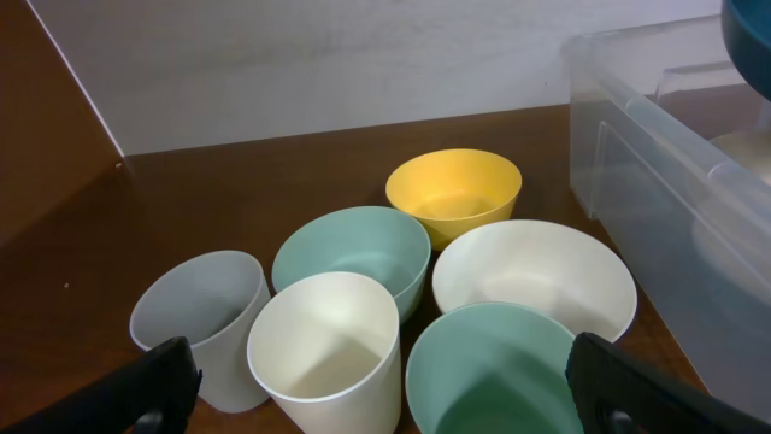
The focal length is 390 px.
Question: When adding a border on one side to centre the container @ (681, 179), which side gets the border, right or left?
Answer: right

Question: After spinning the image a full circle, would the container @ (681, 179) lie right or left of centre?
Answer: right

